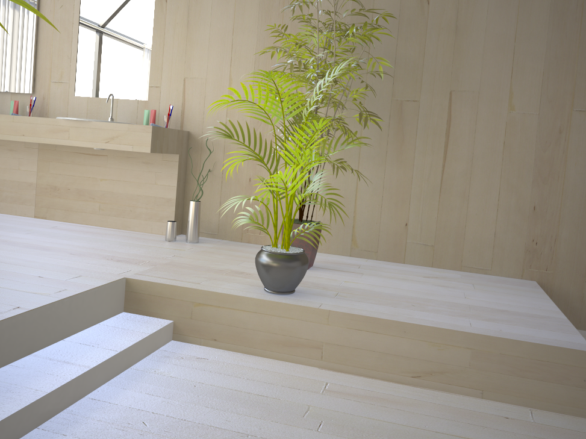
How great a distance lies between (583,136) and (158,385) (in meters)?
2.81

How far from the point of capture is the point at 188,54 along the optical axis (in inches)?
152

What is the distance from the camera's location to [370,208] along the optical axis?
3627mm

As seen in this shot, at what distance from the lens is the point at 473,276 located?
11.1ft

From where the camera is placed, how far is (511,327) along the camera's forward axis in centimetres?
234

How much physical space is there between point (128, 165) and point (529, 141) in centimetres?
277

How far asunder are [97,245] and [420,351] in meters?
2.07

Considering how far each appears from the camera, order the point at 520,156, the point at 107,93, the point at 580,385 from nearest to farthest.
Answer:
the point at 580,385 < the point at 520,156 < the point at 107,93

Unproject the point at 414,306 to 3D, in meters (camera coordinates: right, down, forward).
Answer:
(0.57, 0.41, 2.55)

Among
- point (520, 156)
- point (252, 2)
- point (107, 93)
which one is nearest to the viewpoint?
point (520, 156)

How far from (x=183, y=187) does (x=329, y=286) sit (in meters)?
1.64

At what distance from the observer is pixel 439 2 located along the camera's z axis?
3.38 meters

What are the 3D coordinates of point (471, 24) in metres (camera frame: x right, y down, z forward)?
(1.14, -1.25, 3.35)

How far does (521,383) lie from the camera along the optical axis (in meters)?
2.18

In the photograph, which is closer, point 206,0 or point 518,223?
point 518,223

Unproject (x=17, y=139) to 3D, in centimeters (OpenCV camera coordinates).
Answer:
(-192, -56, 370)

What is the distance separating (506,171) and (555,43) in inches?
33.0

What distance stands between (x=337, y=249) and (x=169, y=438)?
2157 millimetres

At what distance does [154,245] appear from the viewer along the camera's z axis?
11.5ft

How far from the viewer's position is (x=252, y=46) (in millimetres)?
3738

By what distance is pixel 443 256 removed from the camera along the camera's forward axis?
11.6 ft

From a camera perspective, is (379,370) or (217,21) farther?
(217,21)
